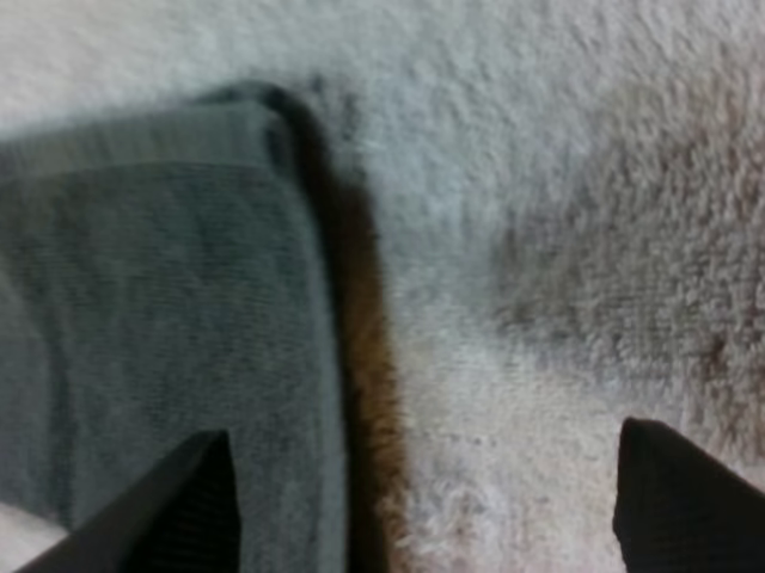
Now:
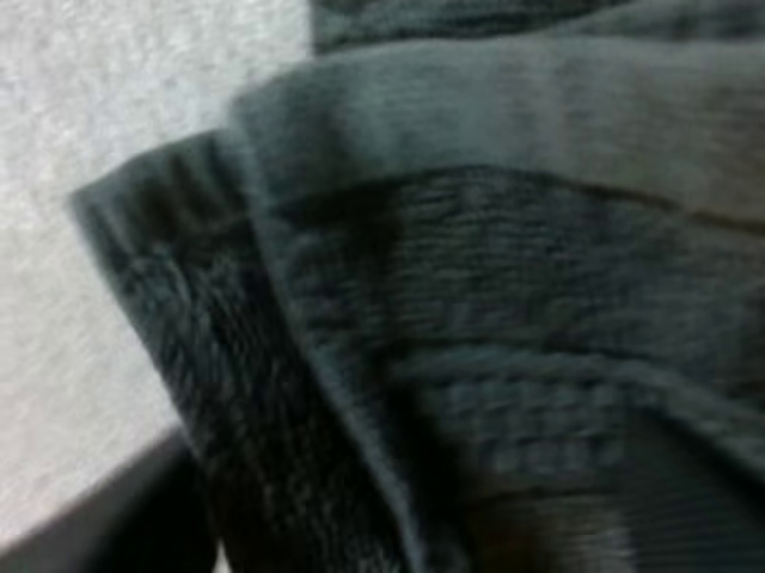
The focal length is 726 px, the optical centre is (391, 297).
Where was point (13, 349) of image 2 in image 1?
out of view
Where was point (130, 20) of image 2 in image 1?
out of view
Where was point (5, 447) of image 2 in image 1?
out of view
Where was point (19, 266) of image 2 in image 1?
out of view
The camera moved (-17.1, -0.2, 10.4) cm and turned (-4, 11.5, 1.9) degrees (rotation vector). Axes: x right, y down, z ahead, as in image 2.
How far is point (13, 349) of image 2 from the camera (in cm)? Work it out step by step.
Same point in image 1: out of view, so can't triangulate
Estimated depth ≈ 19.8 cm
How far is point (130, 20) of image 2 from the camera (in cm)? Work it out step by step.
Same point in image 1: out of view, so can't triangulate
Estimated depth ≈ 14.8 cm
